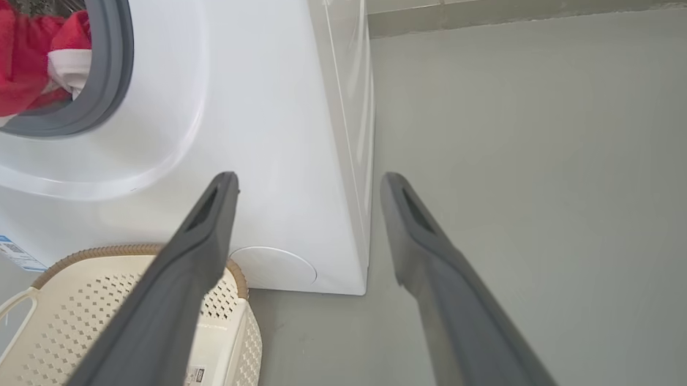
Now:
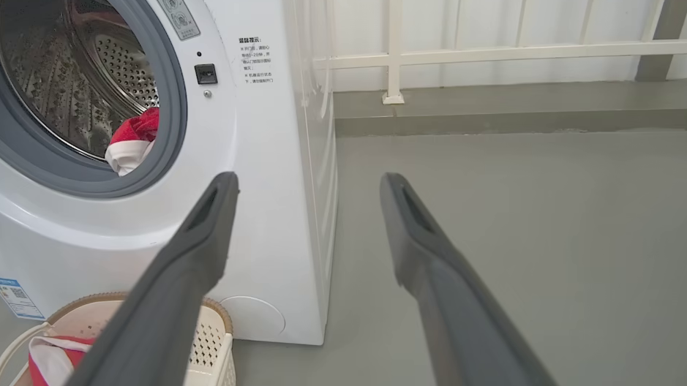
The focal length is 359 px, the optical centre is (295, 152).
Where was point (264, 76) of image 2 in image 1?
out of view
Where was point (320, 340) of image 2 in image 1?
[361, 289]
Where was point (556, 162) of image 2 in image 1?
[656, 46]
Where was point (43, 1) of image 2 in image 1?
out of view
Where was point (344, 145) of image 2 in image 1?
[380, 46]
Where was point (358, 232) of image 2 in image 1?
[402, 151]
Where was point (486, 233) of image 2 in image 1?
[569, 143]
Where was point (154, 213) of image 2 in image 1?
[128, 150]
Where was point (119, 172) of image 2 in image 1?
[72, 93]
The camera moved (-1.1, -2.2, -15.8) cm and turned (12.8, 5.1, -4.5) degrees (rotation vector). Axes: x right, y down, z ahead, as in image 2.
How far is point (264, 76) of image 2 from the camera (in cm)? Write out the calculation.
In image 1: out of view, so can't triangulate
Depth by eye ≈ 36.7 cm
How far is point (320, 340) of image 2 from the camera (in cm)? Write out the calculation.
In image 1: (361, 289)
Lens distortion: small
Corrected for the turn = (361, 289) rotated by (-12.8, -5.1, 4.5) degrees = (319, 393)
Disparity in y = 393 - 340 = 53 px
Pixels from centre = 393 - 152 = 241 px
Depth = (focal length * move down - pixels from centre * move ahead) / disparity = (359 * (-2.2) - 241 * (-15.8)) / 53 = (-789.8 - (-3807.8)) / 53 = 3018 / 53 = 56.9 cm
